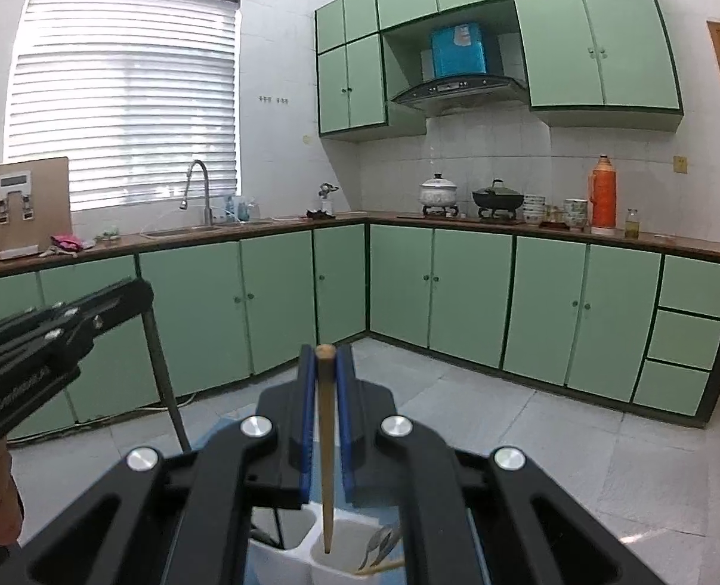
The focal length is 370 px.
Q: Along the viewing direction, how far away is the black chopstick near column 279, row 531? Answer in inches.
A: 13.7 inches.
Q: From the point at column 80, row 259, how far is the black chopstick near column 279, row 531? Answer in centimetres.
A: 129.6 centimetres
